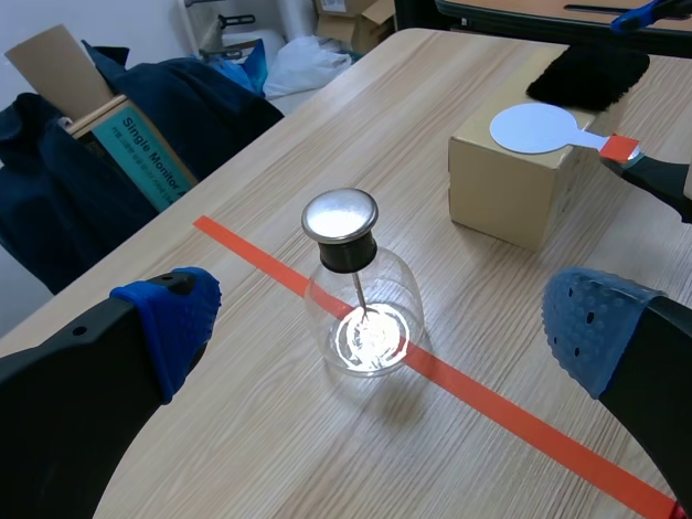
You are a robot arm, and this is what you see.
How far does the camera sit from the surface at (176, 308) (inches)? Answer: 3.7 inches.
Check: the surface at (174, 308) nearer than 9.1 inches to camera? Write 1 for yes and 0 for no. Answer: 1
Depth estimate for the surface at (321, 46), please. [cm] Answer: 225.2 centimeters.
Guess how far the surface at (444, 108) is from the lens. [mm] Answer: 594 millimeters.
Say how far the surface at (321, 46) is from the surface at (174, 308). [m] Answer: 2.427 meters.
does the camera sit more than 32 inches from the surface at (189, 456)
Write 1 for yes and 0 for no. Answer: 0
